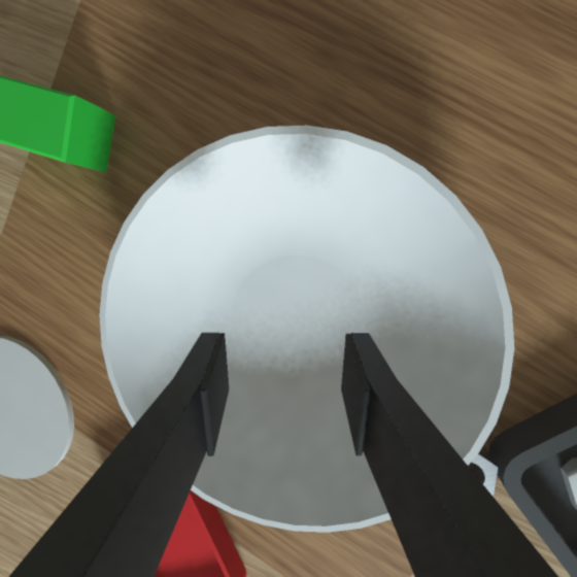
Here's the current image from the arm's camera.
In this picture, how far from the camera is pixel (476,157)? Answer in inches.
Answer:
~6.0 inches
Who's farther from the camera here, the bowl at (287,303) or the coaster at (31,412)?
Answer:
the coaster
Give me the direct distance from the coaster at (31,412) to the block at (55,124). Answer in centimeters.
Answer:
~18.3 centimeters
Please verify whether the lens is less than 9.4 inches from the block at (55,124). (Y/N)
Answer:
Y
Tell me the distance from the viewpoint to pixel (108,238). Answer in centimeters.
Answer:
~19.5 centimeters
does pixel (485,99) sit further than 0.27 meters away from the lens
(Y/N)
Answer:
N
